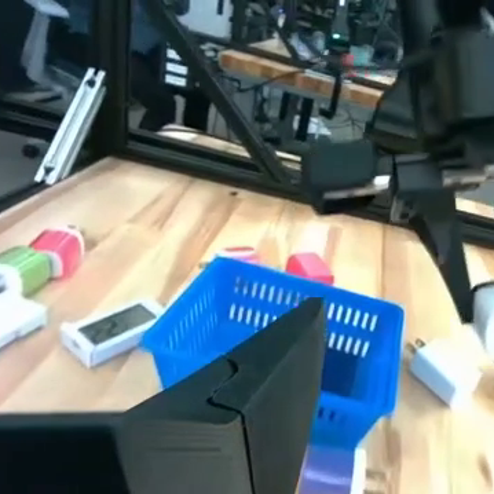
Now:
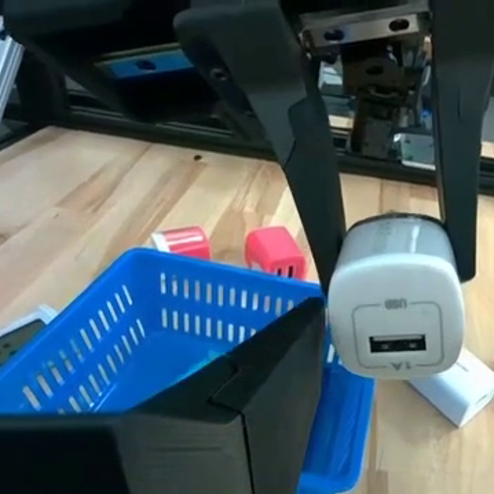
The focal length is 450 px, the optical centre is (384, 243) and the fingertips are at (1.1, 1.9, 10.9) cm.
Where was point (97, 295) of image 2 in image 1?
[196, 290]
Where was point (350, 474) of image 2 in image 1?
[388, 408]
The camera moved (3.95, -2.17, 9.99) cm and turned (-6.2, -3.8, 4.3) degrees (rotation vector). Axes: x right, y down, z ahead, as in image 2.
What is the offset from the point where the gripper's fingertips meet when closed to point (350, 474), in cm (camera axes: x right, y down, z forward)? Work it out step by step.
In image 1: (388, 408)
Lens distortion: small
With the camera's turn undone = (388, 408) rotated by (6.2, 3.8, -4.3) degrees = (428, 353)
Parallax in y = 353 − 474 = -121 px
Pixels from centre = 353 − 243 = 110 px
Depth = (focal length × move down − pixels from centre × move ahead) ÷ parallax = (450 × (-2.17) − 110 × 9.99) ÷ (-121) = (-976.5 − 1098.9) ÷ (-121) = -2075.4 ÷ (-121) = 17.2 cm
Right of the camera = (x − centre x) × depth ÷ focal length = (350 − 384) × 17.2 ÷ 450 = -1.3 cm
Down from the camera = (y − centre y) × depth ÷ focal length = (474 − 243) × 17.2 ÷ 450 = 8.8 cm
Offset = (right, down, depth) − fingertips = (-1.3, 8.8, 17.2) − (1.1, 1.9, 10.9) = (-2.4, 6.9, 6.3) cm
Between the fingers? no
